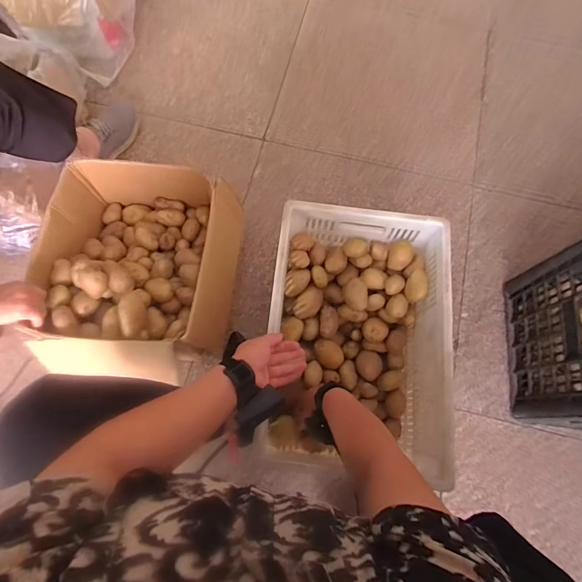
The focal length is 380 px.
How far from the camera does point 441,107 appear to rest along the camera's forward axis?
1183mm

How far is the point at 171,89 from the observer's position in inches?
47.03

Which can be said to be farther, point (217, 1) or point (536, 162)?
point (217, 1)

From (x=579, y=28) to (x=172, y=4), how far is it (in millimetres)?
1445

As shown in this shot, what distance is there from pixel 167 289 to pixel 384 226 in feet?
1.558

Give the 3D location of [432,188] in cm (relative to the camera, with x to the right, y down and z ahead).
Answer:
(40.9, -29.8, 111.8)

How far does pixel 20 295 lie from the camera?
0.697 metres

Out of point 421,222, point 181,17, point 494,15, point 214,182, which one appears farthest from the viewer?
point 494,15

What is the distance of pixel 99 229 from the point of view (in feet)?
3.182

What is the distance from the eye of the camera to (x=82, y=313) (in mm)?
771

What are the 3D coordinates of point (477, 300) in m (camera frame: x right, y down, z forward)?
(0.495, 0.025, 1.021)

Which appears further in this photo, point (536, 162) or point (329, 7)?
point (329, 7)

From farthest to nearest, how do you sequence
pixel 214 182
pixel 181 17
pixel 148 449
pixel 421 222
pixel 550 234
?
pixel 181 17
pixel 550 234
pixel 214 182
pixel 421 222
pixel 148 449

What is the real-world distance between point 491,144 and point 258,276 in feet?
2.708

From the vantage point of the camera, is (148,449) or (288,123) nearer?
(148,449)

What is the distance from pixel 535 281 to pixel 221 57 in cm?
115.0

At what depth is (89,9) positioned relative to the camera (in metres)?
1.073

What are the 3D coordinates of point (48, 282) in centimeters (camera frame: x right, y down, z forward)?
(-50.8, -1.7, 80.2)

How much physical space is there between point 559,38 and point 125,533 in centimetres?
190.7

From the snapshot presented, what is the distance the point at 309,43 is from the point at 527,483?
1.405m

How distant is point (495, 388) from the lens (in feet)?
3.106

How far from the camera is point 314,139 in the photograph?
3.743 ft

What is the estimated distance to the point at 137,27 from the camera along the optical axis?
1.257 metres
